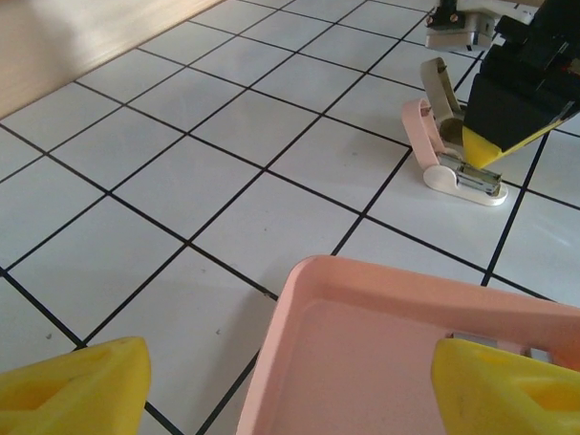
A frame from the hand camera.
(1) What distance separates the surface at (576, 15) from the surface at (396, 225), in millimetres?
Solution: 170
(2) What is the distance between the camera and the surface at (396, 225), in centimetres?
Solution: 30.0
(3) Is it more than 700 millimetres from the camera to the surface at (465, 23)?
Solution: no
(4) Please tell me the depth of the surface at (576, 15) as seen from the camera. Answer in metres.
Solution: 0.226
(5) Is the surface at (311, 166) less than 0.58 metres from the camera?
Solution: yes
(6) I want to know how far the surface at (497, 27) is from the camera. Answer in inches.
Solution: 9.6
